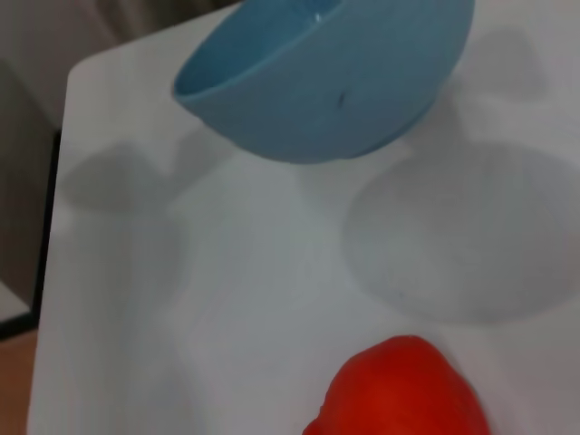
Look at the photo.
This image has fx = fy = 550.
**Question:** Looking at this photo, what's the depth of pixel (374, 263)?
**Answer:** roughly 33.1 centimetres

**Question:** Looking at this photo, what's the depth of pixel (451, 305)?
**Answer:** roughly 30.0 centimetres

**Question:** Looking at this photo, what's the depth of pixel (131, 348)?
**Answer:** roughly 33.5 centimetres

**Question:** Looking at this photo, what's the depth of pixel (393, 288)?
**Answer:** roughly 31.6 centimetres

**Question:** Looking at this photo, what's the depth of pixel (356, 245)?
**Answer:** roughly 34.4 centimetres

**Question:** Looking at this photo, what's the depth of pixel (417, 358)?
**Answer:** roughly 24.2 centimetres

